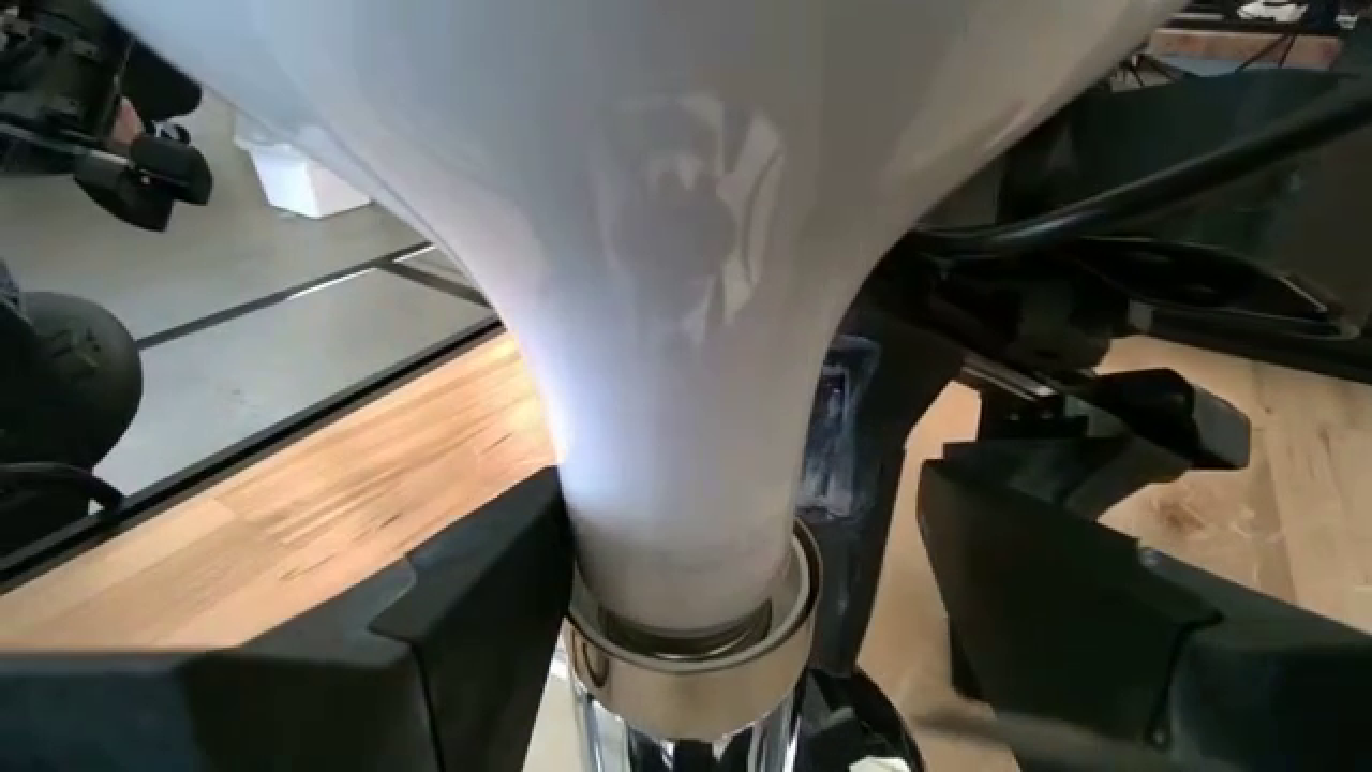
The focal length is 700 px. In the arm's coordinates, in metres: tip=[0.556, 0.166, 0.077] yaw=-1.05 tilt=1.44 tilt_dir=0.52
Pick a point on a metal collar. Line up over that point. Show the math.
Metal collar: at (691, 691)
Going straight down, the gripper lands: below the picture
Error right in the picture ≈ -0.009 m
Error up in the picture ≈ -0.025 m (as if seen from straight overhead; perspective puts the point's pixel above the landing spot)
Picture right, in the arm's axes = (cos(yaw), sin(yaw)) = (cos(-1.05), sin(-1.05)) = (0.498, -0.867)
Picture up, in the arm's axes = (-sin(yaw), cos(yaw)) = (0.867, 0.498)
Move = error right * picture right + error up * picture up = -0.009 * (0.498, -0.867) + (-0.025) * (0.867, 0.498) = (-0.026, -0.005) m
New position = tip + move = (0.556, 0.166) + (-0.026, -0.005) = (0.530, 0.161) m
Distance to move = sqrt((-0.026)^2 + (-0.005)^2) = 0.026 m
Lined up to begin with (within 0.02 m)? 0.026 >= 0.02, so no
